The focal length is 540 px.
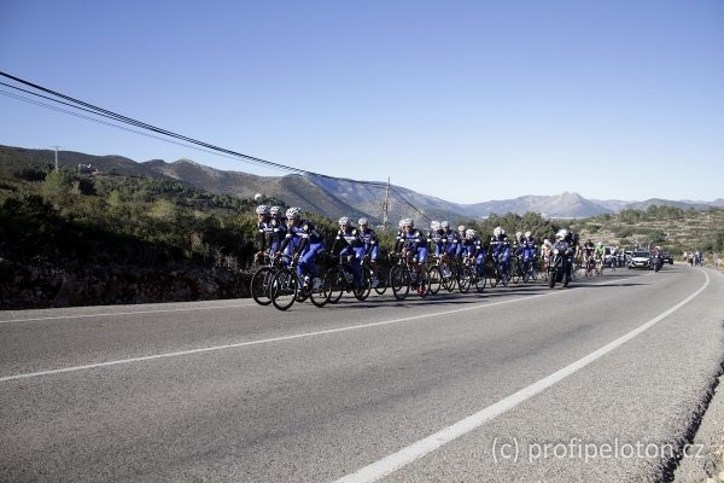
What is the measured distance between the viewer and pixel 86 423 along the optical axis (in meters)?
4.21

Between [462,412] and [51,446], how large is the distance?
3.24m

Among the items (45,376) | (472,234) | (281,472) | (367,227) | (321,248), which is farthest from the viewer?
(472,234)

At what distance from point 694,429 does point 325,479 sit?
3394 mm

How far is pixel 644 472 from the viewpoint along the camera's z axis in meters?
3.73

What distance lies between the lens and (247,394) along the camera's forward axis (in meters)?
5.12

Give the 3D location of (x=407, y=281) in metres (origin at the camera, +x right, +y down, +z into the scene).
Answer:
(1.35, 1.21, 16.11)

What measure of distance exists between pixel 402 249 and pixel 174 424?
41.9 feet

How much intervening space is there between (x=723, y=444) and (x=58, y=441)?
507 centimetres

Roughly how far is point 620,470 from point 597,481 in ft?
0.98

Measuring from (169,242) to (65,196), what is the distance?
15.3 feet

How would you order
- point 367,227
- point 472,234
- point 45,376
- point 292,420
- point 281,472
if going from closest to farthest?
1. point 281,472
2. point 292,420
3. point 45,376
4. point 367,227
5. point 472,234

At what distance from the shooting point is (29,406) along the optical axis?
455 cm

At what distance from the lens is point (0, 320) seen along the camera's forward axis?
339 inches

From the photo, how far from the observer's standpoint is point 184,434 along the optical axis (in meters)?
4.05

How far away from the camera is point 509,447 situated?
4.07 meters

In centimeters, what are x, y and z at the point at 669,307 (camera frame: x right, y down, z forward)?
(837, 179, 1471)

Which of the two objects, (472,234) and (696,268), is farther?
(696,268)

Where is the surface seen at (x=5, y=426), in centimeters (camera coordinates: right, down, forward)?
(-268, 139, 406)

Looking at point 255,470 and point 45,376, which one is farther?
point 45,376

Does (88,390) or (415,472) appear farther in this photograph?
(88,390)

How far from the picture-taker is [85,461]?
353 centimetres

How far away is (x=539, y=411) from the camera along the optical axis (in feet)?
16.2
